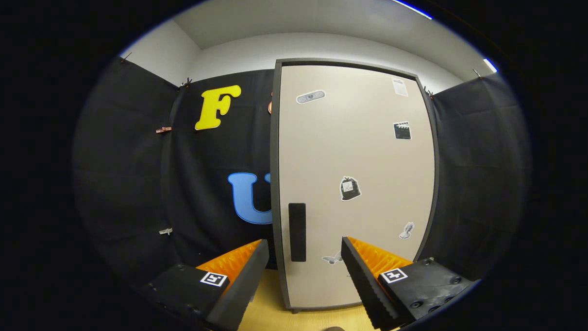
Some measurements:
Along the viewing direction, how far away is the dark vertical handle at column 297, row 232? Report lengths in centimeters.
About 24.6 cm.

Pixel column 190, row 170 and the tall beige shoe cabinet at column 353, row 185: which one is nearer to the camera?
The tall beige shoe cabinet at column 353, row 185.

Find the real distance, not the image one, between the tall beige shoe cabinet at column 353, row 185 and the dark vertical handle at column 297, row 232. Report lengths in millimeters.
About 137 mm.

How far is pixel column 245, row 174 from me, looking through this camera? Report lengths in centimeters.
About 77.6 cm.

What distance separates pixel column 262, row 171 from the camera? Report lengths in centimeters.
About 77.3 cm.

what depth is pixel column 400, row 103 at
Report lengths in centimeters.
About 26.4 cm.

